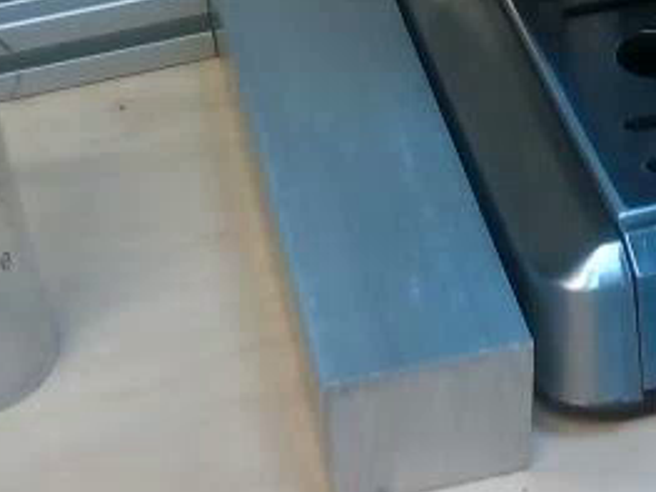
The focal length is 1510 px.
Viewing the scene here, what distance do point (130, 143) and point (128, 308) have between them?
69 millimetres

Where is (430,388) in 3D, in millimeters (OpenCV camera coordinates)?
(23, 32, 339)

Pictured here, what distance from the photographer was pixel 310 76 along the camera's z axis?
15.74 inches

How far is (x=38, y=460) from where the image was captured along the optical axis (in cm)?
38.7

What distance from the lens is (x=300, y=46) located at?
408 mm

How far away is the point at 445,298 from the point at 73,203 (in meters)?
0.151

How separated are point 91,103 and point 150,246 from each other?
0.231 feet

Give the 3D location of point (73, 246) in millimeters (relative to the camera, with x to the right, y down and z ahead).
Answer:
(-74, 0, 440)

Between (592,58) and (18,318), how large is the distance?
0.528ft

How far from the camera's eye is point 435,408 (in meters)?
0.344

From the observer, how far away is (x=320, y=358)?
337 mm

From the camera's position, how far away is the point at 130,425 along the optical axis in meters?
0.392

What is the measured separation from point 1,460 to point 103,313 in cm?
5.3

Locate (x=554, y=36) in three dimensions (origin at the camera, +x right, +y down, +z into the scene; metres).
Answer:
(0.059, -0.055, 0.396)

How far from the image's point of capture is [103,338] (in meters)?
0.414

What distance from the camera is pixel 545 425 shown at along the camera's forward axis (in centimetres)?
38.0

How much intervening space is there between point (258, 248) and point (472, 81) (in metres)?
0.083

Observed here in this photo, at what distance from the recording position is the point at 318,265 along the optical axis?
0.354m
